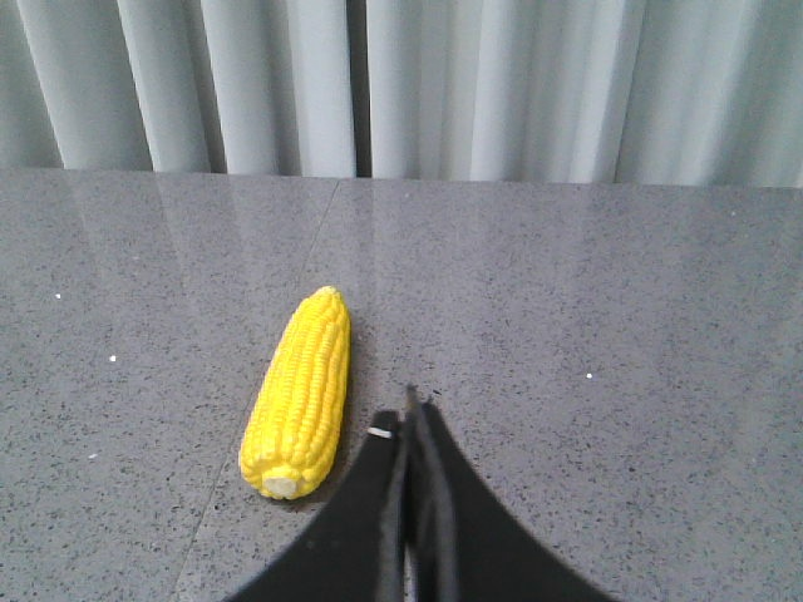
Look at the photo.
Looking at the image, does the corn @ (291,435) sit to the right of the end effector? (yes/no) no
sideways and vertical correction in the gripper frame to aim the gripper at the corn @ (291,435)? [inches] Go 2.4 inches left and 4.6 inches down.
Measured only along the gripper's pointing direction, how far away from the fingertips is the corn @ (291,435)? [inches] 7.0 inches more.
